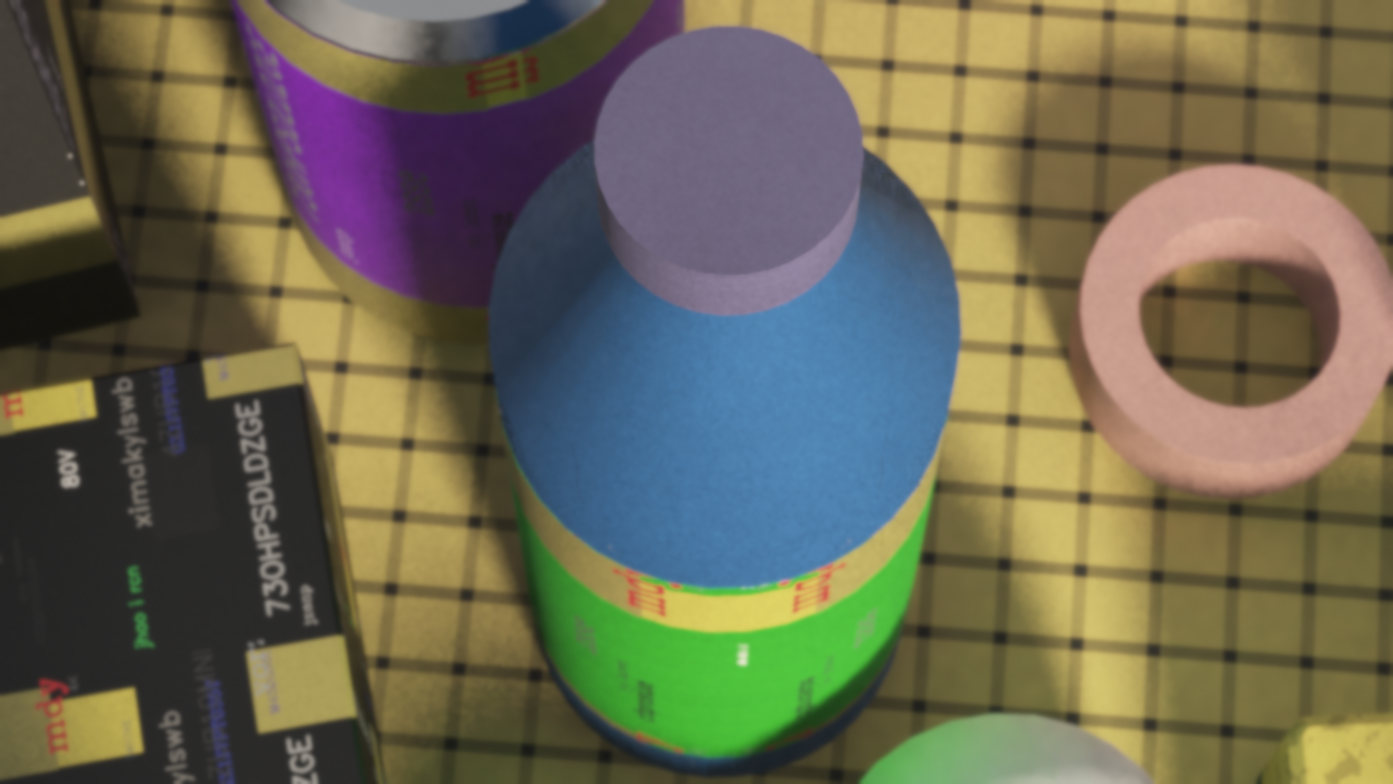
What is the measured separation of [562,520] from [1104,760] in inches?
4.04

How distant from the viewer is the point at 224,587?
0.52 m

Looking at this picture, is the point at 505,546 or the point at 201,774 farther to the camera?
the point at 505,546

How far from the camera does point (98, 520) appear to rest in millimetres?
519

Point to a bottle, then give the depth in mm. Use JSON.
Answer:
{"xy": [722, 406], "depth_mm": 429}

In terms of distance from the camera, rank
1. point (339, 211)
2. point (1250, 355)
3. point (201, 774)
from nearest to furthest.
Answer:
point (201, 774)
point (339, 211)
point (1250, 355)

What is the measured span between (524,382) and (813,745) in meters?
0.14

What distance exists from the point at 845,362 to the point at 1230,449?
15.2cm

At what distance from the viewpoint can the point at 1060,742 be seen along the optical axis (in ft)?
1.72

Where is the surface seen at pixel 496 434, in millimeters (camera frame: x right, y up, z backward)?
(-32, -7, -589)

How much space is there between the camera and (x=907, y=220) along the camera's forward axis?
1.471ft

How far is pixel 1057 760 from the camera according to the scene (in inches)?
20.46

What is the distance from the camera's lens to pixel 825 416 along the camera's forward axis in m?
0.43

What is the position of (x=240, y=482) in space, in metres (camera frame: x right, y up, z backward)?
(-0.065, -0.013, -0.521)

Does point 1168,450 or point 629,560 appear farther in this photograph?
point 1168,450

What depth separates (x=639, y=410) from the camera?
0.43 m

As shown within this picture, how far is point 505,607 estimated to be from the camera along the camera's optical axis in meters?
0.58
